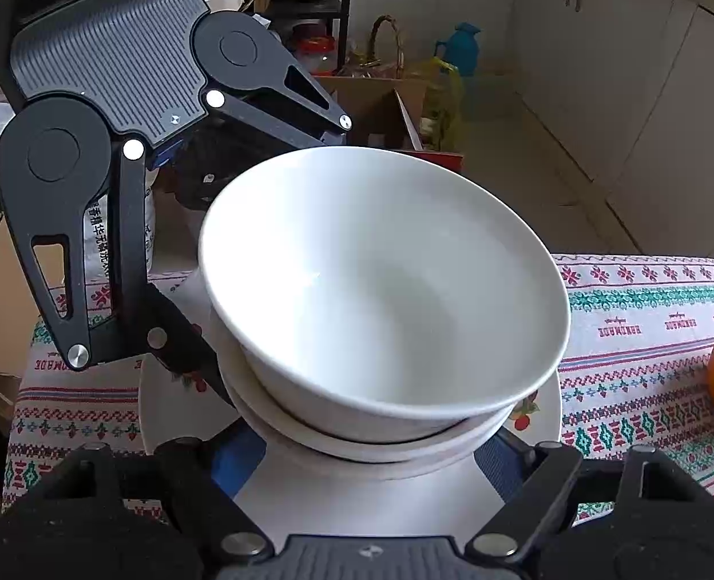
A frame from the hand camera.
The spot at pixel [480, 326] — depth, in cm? 13
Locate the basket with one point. [385, 44]
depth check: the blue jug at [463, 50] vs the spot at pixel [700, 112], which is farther blue jug at [463, 50]
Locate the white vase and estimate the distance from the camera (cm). White vase not visible.
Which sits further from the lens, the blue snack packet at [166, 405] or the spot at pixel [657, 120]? No blue snack packet in view.
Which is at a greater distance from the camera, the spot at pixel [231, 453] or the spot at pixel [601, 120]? spot at pixel [601, 120]
